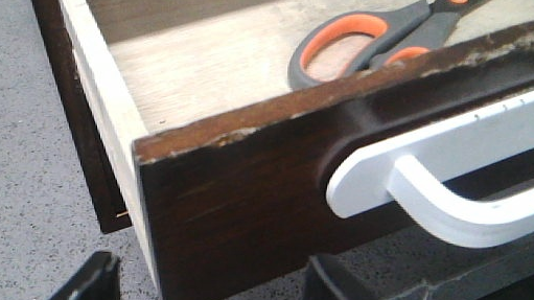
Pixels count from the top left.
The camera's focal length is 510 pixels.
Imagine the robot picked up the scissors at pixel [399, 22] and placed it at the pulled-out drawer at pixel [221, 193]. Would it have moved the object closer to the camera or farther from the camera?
closer
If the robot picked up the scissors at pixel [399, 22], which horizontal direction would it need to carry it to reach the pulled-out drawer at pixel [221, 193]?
left
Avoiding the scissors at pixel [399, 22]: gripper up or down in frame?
down
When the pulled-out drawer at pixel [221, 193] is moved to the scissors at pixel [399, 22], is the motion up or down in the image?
up
